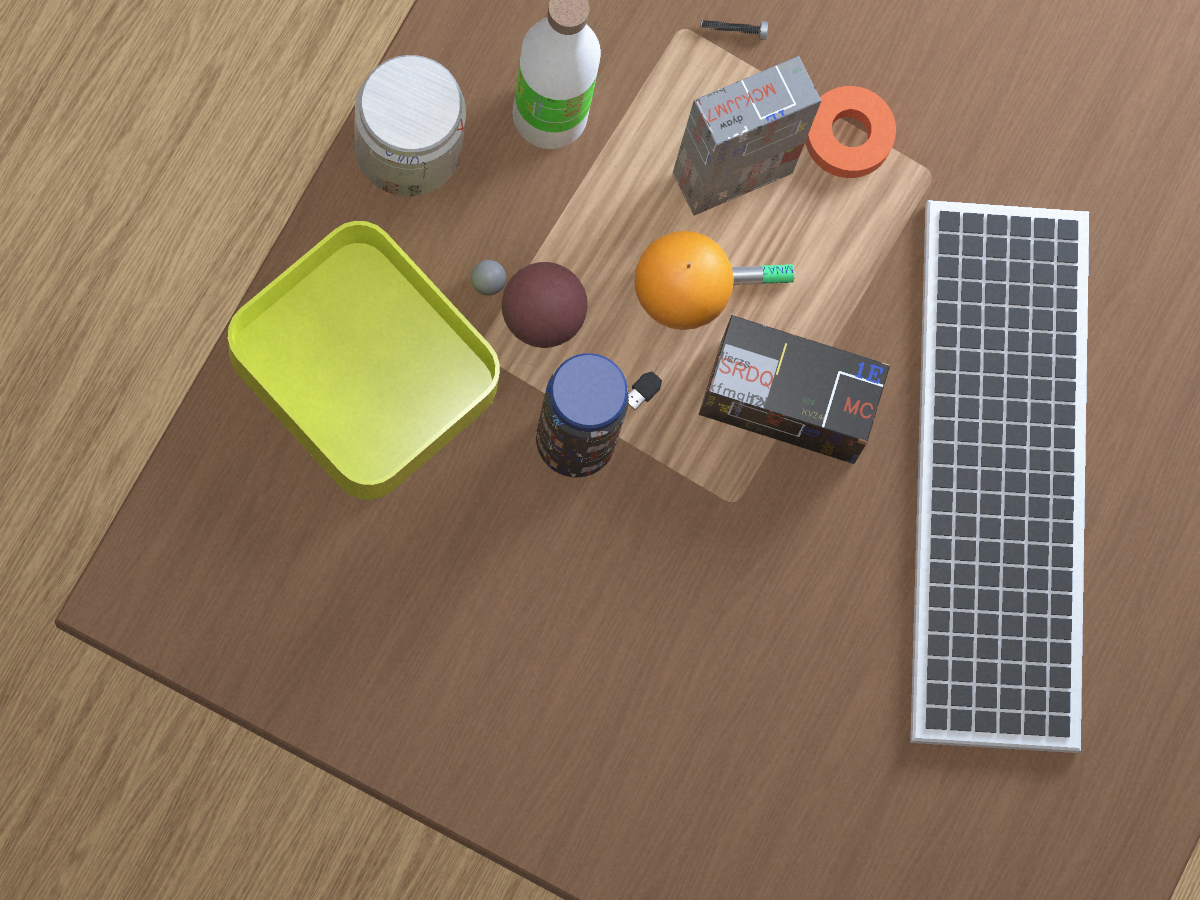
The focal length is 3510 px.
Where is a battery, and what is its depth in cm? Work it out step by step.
Position in the image: (763, 274)
Edge pixels: (733, 275), (793, 273)
Span in pixels = √((793 - 733)² + (275 - 273)²) = 60 px
Real span ≈ 4.7 cm
Depth = focal length · real span / span in pixels = 3510 · 4.7 / 60 = 274.9 cm
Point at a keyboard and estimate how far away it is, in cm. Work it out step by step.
Position in the image: (1001, 478)
Edge pixels: (995, 747), (1010, 206)
Span in pixels = √((1010 - 995)² + (747 - 206)²) = 541 px
Real span ≈ 43.4 cm
Depth = focal length · real span / span in pixels = 3510 · 43.4 / 541 = 281.6 cm
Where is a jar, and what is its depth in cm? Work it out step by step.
Position in the image: (409, 125)
Edge pixels: (355, 123), (464, 127)
Span in pixels = √((464 - 355)² + (127 - 123)²) = 109 px
Real span ≈ 8.3 cm
Depth = focal length · real span / span in pixels = 3510 · 8.3 / 109 = 267.3 cm
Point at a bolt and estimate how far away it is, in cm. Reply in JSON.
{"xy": [738, 27], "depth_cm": 281.3}
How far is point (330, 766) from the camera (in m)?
2.655
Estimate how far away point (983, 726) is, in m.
2.682
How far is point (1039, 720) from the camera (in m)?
2.686
